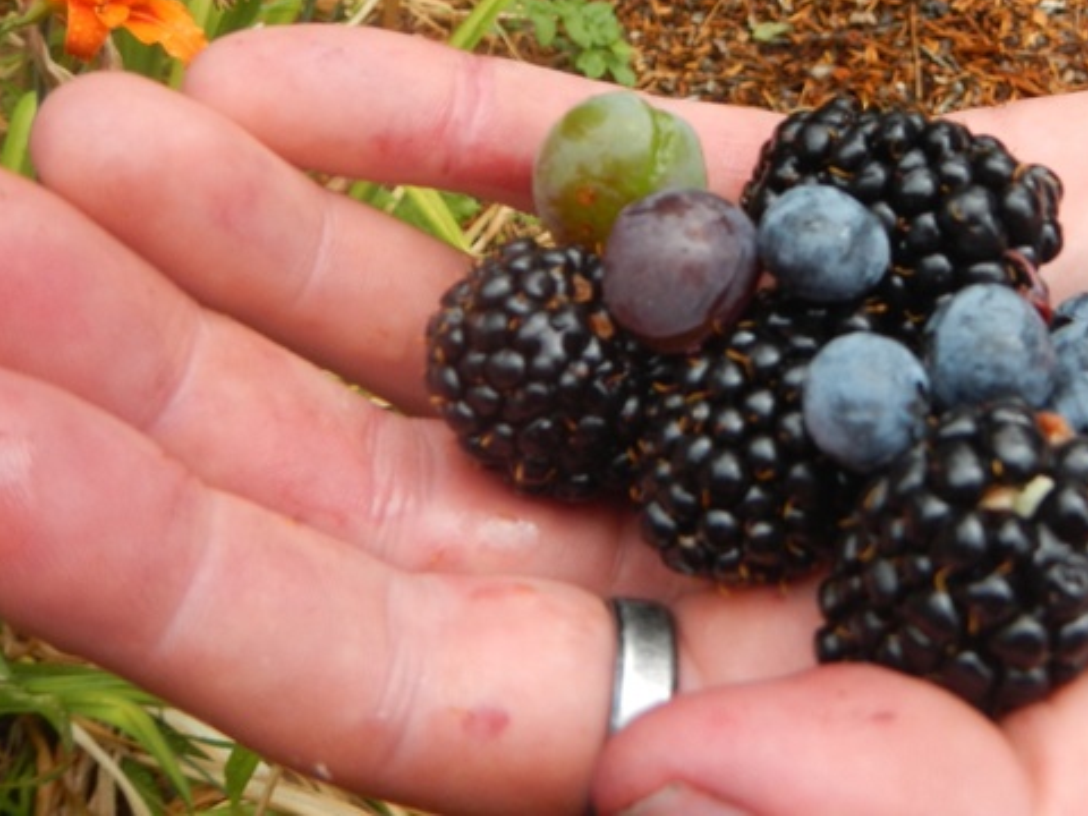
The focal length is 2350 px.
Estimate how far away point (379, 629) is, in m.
0.20
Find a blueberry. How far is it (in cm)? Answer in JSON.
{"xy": [864, 400], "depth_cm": 21.1}
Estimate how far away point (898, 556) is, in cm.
20.1
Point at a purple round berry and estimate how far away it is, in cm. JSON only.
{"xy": [678, 268], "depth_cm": 22.3}
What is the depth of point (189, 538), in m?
0.19
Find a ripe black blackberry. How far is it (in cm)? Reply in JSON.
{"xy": [989, 561], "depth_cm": 19.8}
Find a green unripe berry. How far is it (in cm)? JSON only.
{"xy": [610, 164], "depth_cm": 23.7}
